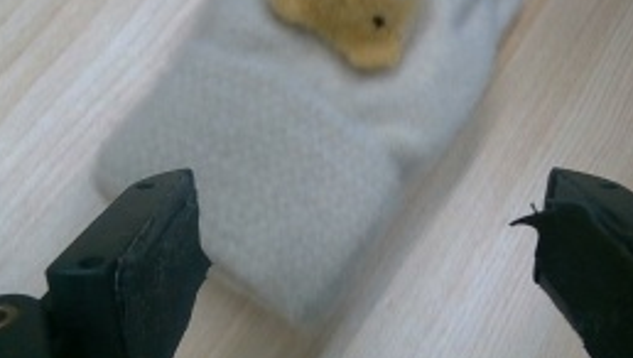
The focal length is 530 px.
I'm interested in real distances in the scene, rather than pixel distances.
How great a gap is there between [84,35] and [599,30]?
20.3cm

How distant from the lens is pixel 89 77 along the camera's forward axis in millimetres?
178

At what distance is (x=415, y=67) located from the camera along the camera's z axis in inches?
6.08

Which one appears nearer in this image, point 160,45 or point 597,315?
point 597,315

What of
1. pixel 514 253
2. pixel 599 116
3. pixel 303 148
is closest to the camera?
pixel 303 148

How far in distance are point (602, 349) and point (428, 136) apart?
85mm

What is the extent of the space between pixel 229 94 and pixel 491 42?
0.09 m

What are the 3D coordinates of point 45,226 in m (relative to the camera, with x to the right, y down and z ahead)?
(-0.080, 0.014, 0.159)

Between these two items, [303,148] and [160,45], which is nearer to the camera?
[303,148]

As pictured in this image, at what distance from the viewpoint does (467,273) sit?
17.7 cm

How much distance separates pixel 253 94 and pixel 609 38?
0.538 ft

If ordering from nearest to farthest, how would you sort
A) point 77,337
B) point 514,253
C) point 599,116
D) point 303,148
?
point 77,337 < point 303,148 < point 514,253 < point 599,116

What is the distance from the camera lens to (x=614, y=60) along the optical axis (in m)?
0.22

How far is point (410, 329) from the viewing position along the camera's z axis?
0.547 ft

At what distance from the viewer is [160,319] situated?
0.08m

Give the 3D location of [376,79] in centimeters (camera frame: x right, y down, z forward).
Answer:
(1.7, -2.8, 15.2)

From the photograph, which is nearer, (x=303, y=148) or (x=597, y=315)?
(x=597, y=315)

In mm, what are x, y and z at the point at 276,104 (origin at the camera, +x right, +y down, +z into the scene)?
(-11, -21, 150)

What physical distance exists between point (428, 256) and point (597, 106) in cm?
9.9

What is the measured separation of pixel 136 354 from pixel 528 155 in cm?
16.5

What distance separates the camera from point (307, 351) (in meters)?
0.16

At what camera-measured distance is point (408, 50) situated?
0.15m

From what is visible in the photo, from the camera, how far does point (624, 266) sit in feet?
0.24
